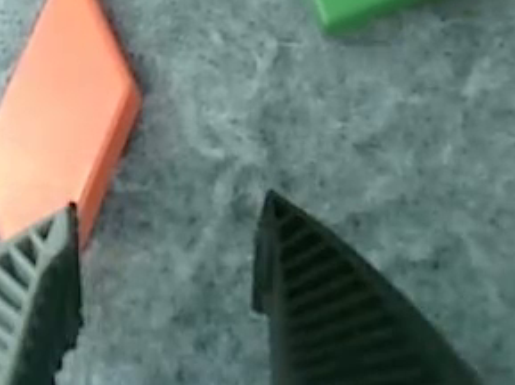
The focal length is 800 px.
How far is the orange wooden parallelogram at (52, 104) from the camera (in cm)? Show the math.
True span ≈ 2.5 cm
Edge pixels: (7, 85), (130, 137)
Span in the image = √((130 − 7)² + (137 − 85)²) = 134 px
Depth = focal length × true span / span in the image = 800 × 2.5 / 134 = 14.9 cm
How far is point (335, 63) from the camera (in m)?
0.147
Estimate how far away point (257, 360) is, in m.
0.136
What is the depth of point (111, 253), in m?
0.144
